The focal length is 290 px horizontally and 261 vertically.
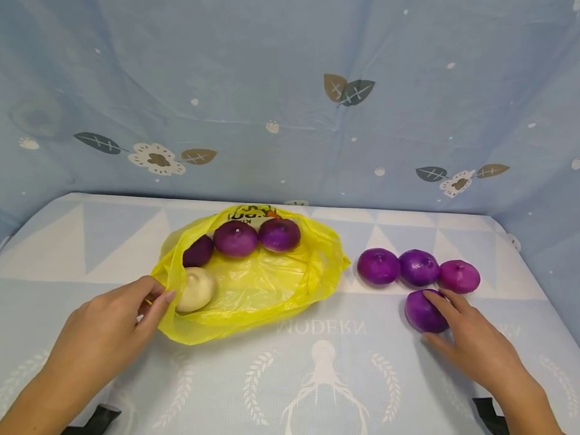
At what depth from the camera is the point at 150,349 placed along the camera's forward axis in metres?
0.432

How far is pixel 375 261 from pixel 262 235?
21.4cm

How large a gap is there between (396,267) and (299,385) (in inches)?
10.51

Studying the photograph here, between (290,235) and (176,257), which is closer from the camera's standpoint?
(176,257)

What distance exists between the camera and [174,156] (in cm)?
53.2

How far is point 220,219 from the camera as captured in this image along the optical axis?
1.444 feet

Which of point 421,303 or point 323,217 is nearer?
point 421,303

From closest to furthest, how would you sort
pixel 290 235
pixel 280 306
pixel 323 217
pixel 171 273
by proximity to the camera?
1. pixel 171 273
2. pixel 280 306
3. pixel 290 235
4. pixel 323 217

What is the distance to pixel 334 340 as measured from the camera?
18.13 inches

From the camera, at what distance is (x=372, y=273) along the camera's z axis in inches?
19.96

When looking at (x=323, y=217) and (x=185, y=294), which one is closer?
(x=185, y=294)

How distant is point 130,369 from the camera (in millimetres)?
411

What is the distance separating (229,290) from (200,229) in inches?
5.89

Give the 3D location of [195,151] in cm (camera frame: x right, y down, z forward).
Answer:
(-16.8, -13.0, 52.4)

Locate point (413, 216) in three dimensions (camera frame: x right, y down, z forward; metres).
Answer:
(0.299, -0.004, 0.674)

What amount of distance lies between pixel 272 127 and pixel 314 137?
3.11 inches

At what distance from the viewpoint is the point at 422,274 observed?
20.09 inches

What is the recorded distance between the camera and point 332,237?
0.475 meters

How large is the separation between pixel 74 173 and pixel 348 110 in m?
0.533

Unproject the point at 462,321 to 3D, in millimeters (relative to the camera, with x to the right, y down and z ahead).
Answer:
(247, 165, 392)

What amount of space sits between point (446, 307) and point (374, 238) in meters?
0.224

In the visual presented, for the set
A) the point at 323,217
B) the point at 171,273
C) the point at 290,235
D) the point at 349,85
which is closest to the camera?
the point at 171,273

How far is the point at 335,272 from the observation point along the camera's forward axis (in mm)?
453
